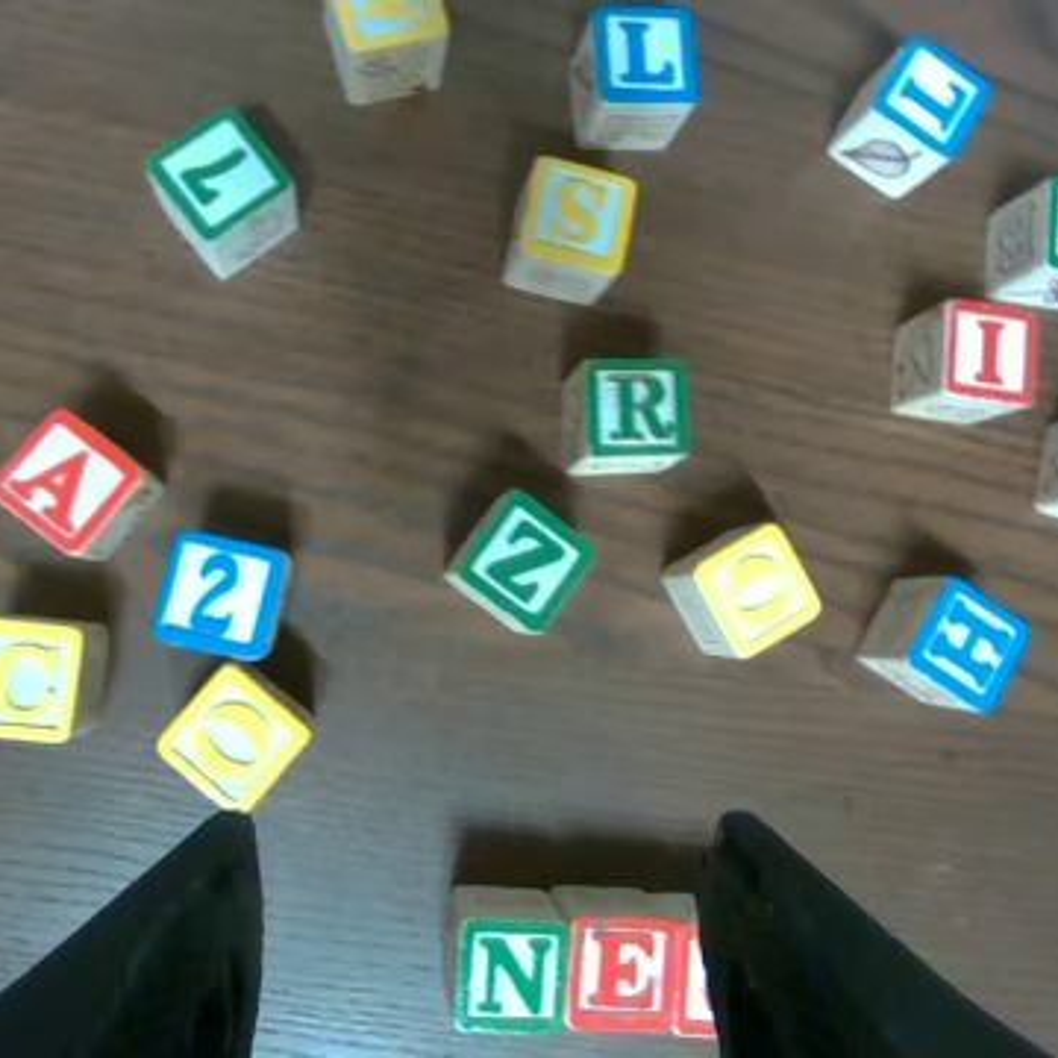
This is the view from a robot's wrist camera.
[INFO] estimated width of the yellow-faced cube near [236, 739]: 3 cm
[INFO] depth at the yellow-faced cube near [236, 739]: 25 cm
